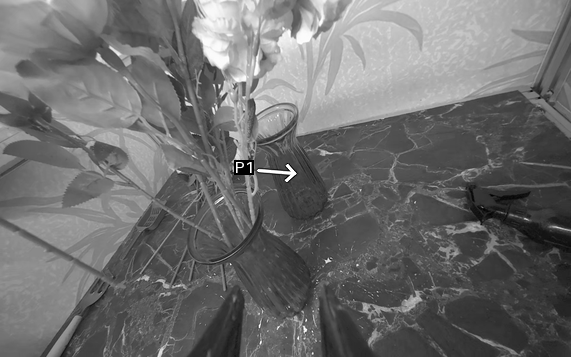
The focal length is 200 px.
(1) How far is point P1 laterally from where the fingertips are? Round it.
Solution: Right by 3 centimeters
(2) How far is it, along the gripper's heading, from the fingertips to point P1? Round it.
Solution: 28 centimeters
